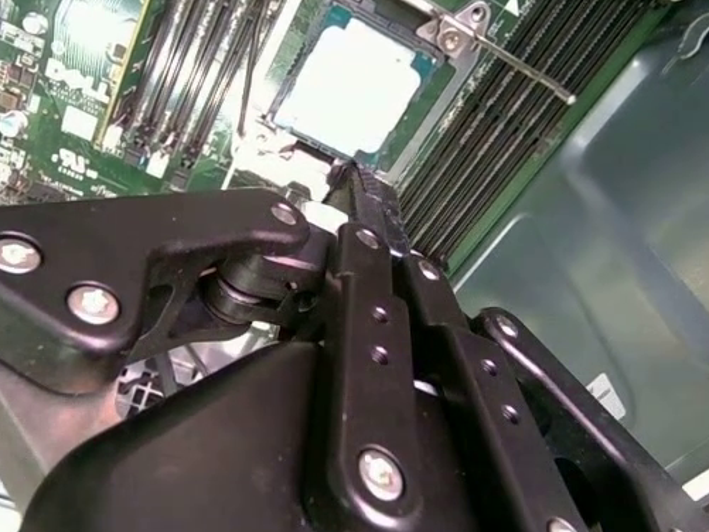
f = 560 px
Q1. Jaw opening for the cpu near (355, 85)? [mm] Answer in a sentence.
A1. For the cpu near (355, 85), the width is 44 millimeters.

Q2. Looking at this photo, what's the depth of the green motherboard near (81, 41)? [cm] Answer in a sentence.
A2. Along the camera's viewing axis, the green motherboard near (81, 41) is 22.2 centimeters out.

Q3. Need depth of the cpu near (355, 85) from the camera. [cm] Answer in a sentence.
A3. The depth of the cpu near (355, 85) is 22.1 centimeters.

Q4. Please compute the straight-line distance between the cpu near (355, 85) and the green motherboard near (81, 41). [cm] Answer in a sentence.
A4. The segment joining the cpu near (355, 85) and the green motherboard near (81, 41) has a length of 11.1 centimeters.

